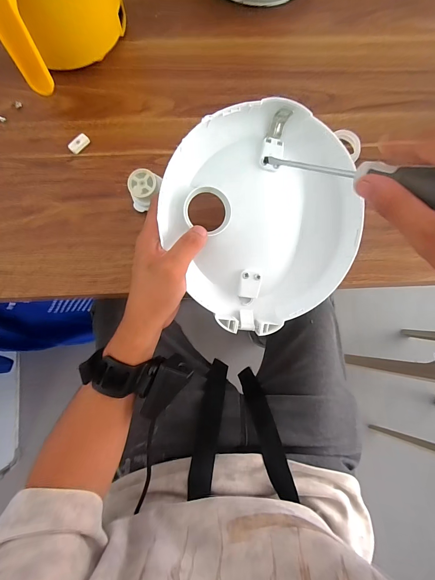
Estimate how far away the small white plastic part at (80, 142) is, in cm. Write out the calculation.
Endpoints: (70, 152), (87, 136)
True span: about 2.8 cm
Span in pixels = sqrt((87 - 70)^2 + (152 - 136)^2) = 23 px
Focal length: about 280 px
Depth = focal length * true span / span in pixels = 280 * 2.8 / 23 = 34.1 cm
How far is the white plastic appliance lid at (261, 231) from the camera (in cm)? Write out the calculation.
Endpoints: (263, 98), (263, 335)
True span: about 24.6 cm
Span in pixels = 335 - 98 = 237 px
Depth = focal length * true span / span in pixels = 280 * 24.6 / 237 = 29.1 cm
